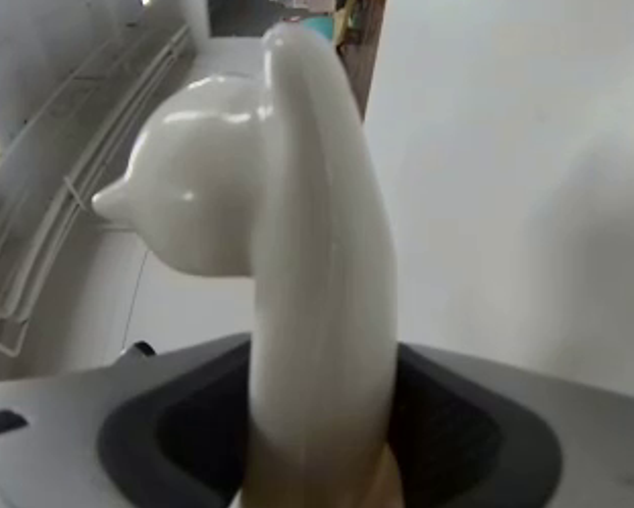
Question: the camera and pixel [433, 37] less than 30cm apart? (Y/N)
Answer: Y.

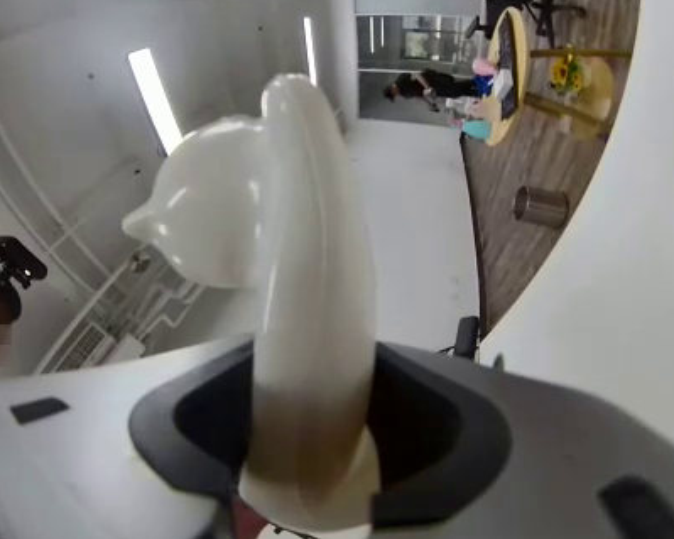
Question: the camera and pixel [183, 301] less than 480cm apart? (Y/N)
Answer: Y.

